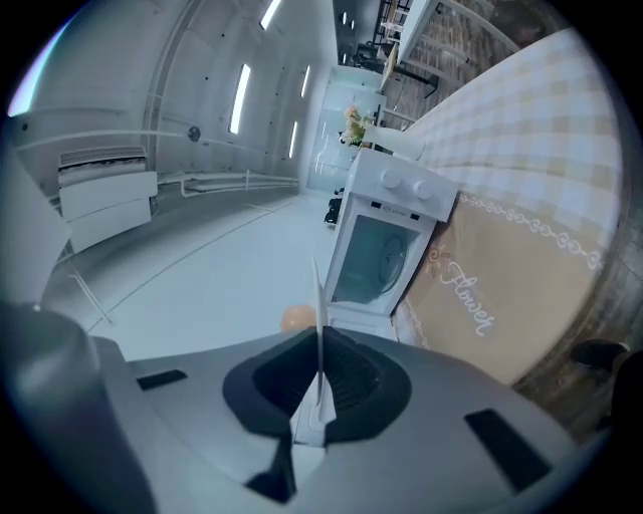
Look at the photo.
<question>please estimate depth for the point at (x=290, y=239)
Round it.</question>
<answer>171 centimetres.</answer>
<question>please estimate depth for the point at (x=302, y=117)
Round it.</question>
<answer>394 centimetres.</answer>
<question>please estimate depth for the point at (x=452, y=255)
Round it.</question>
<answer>27 centimetres.</answer>
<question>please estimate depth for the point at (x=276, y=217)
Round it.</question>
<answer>237 centimetres.</answer>
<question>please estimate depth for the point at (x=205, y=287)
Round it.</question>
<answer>81 centimetres.</answer>
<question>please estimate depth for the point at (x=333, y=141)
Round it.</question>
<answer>429 centimetres.</answer>
